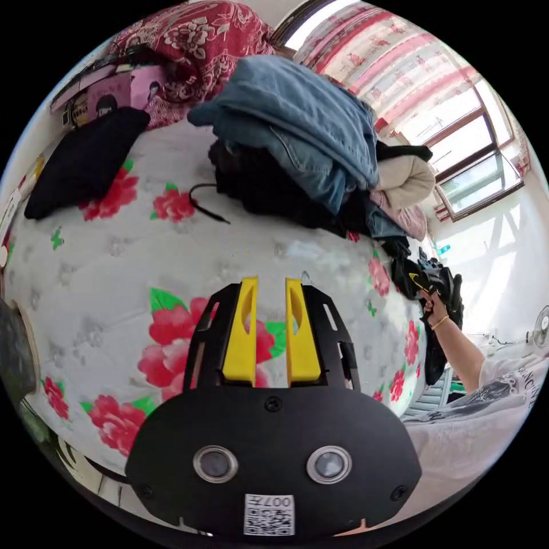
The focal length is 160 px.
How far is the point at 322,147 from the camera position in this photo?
0.181 metres

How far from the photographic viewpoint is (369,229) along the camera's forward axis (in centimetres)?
43.5

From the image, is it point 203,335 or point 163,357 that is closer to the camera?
point 203,335

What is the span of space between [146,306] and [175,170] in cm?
28.1

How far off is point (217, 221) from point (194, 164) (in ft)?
0.553

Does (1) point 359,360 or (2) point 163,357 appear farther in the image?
(1) point 359,360

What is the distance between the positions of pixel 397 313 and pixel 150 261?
2.424ft

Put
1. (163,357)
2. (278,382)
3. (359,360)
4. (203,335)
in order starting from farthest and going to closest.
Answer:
(359,360)
(278,382)
(163,357)
(203,335)

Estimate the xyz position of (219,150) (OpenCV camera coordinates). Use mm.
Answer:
(-106, -241, 234)

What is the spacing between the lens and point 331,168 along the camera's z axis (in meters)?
0.214

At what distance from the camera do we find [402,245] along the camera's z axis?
53.6 centimetres

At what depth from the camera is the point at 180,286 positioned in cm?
21.7

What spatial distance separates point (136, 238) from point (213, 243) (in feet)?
0.445

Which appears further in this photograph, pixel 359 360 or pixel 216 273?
pixel 359 360

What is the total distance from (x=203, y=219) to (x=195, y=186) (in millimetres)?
85

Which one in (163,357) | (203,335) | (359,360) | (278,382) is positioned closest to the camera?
(203,335)

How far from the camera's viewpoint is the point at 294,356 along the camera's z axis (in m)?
0.068

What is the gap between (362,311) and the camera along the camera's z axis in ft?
1.301

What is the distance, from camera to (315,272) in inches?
13.77

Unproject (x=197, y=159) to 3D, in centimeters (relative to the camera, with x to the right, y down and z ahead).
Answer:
(-18.2, -27.7, 28.7)

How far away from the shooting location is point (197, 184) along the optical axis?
27.3cm

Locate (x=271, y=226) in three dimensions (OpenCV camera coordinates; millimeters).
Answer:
(-8, -110, 327)

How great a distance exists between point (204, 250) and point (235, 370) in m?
0.230
